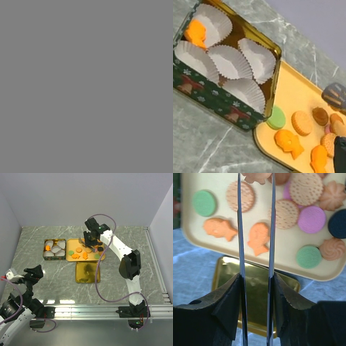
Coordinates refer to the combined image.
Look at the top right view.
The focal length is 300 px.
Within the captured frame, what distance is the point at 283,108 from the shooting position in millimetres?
563

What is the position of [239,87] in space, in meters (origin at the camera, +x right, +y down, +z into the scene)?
(-0.032, 0.003, 0.486)

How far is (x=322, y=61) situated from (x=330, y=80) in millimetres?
56

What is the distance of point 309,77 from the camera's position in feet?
2.242

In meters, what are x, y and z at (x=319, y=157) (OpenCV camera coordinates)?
(0.109, 0.129, 0.541)

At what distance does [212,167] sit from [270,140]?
126 mm

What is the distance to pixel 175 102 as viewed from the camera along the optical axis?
1.376 ft

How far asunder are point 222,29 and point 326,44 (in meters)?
0.351

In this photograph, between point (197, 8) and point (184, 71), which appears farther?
point (197, 8)

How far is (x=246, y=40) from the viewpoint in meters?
0.547

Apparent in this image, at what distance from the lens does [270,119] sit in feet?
1.683

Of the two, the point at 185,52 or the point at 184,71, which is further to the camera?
the point at 185,52

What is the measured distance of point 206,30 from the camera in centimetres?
50.7

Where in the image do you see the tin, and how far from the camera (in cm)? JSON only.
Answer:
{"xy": [219, 60], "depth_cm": 49.4}

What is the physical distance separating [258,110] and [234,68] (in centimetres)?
8.3

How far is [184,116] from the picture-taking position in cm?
41.7

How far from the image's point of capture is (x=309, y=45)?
757 mm
